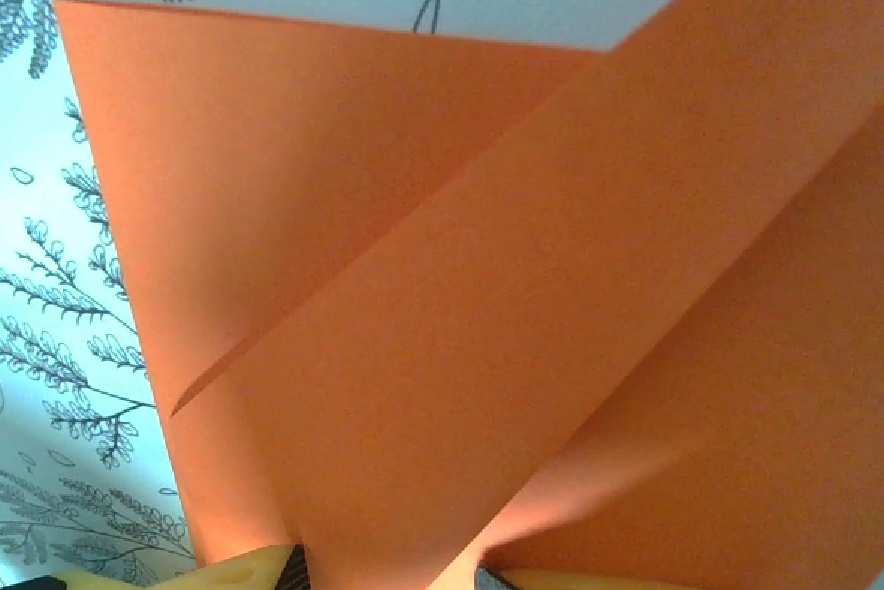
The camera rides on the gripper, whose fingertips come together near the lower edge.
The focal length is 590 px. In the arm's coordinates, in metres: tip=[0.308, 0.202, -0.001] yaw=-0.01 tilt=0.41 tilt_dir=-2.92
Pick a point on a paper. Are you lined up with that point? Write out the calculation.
Paper: pixel (462, 249)
Spot straight below the gripper: (417, 568)
Error right in the picture ≈ 0.006 m
Error up in the picture ≈ 0.056 m
Picture right, in the arm's axes = (cos(yaw), sin(yaw)) = (cos(-0.01), sin(-0.01)) = (1.000, -0.010)
Picture up, in the arm's axes = (-sin(yaw), cos(yaw)) = (0.010, 1.000)
Move = error right × picture right + error up × picture up = 0.006 × (1.000, -0.010) + 0.056 × (0.010, 1.000) = (0.007, 0.056) m
Target = tip + move = (0.308, 0.202) + (0.007, 0.056) = (0.315, 0.258) m
Length of the move = √(0.007² + 0.056²) = 0.056 m
Lined up (within 0.02 m)? 0.056 ≥ 0.02, so no
